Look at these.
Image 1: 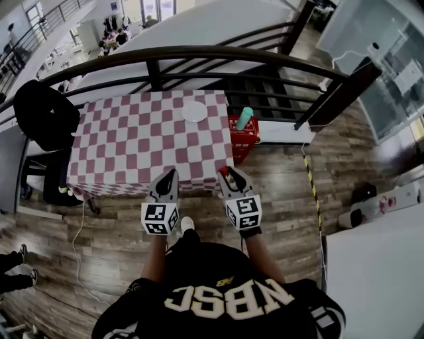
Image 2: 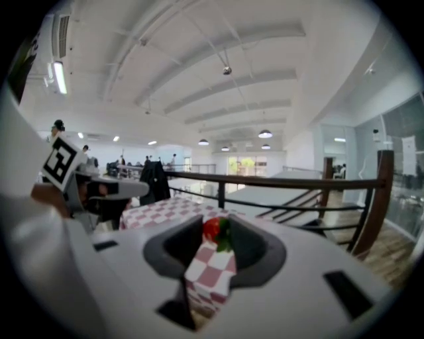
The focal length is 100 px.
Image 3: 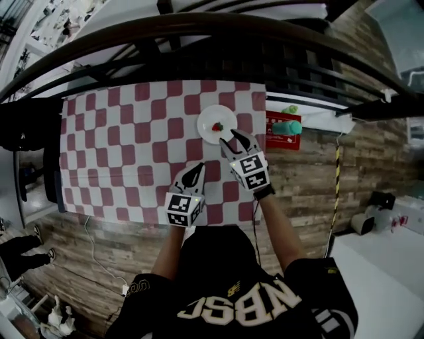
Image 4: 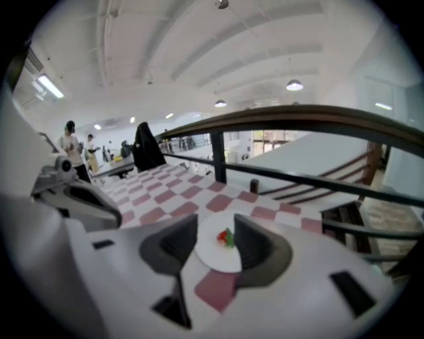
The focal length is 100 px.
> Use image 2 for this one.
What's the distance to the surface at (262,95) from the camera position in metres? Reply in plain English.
The distance between the camera and the surface at (262,95) comes out to 2.99 metres.
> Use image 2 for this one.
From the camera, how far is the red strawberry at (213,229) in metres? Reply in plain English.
The distance between the lens and the red strawberry at (213,229) is 0.10 metres.
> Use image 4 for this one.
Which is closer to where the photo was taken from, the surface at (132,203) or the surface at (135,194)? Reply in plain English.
Of the surface at (132,203) and the surface at (135,194), the shallower in depth is the surface at (132,203).
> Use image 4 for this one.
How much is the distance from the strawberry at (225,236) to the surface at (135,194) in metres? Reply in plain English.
Measured point to point, the strawberry at (225,236) and the surface at (135,194) are 0.46 metres apart.
